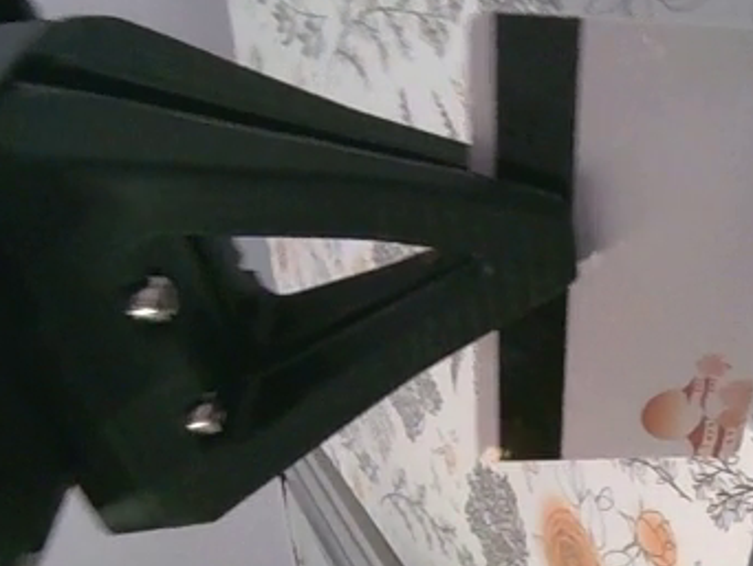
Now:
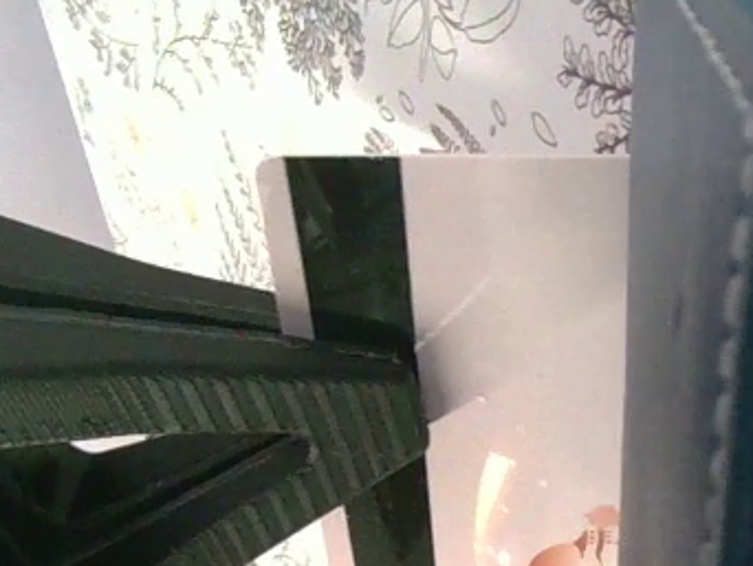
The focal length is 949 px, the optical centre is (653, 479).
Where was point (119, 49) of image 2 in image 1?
[304, 20]
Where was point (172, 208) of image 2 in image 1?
hidden
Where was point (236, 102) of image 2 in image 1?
[422, 67]
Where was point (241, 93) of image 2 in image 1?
[428, 59]
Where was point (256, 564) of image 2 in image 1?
[361, 506]
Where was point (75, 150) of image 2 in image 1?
hidden
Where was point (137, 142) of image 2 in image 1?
hidden
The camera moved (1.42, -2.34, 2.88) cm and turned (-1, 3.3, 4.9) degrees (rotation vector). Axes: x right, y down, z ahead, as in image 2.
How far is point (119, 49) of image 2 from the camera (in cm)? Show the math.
Same point in image 1: (304, 20)
Lens distortion: small
Without the rotation = (304, 20) rotated by (1, -3.3, -4.9) degrees = (197, 23)
Parallax in x = 197 - 119 = 78 px
Pixels from centre = 197 - 653 = -456 px
Depth = (focal length * move right - pixels from centre * move ahead) / parallax = (949 * 1.42 - (-456) * 2.88) / 78 = (1347.58 - (-1313.28)) / 78 = 2660.86 / 78 = 34.1 cm
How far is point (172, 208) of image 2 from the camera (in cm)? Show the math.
Same point in image 1: hidden, so can't triangulate
Estimated depth: about 35.6 cm
